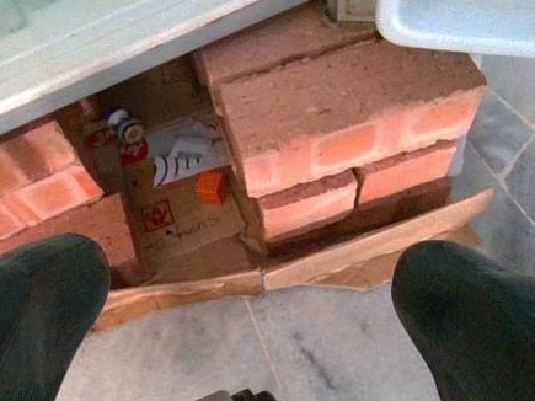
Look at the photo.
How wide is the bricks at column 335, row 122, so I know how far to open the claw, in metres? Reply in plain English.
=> The bricks at column 335, row 122 is approximately 0.100 metres in width.
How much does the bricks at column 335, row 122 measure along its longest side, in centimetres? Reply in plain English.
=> A ruler laid along the bricks at column 335, row 122 would read about 20.0 centimetres.
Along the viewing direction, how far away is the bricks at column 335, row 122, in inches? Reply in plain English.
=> The bricks at column 335, row 122 appears at a camera distance of 15.4 inches.
